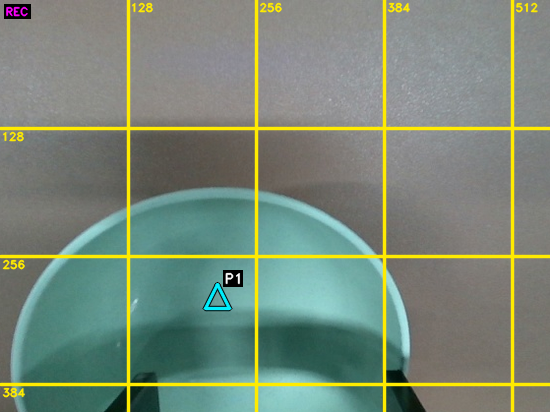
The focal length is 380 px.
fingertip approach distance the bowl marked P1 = 0.016 m
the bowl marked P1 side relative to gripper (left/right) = Left
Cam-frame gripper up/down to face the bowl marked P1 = Up
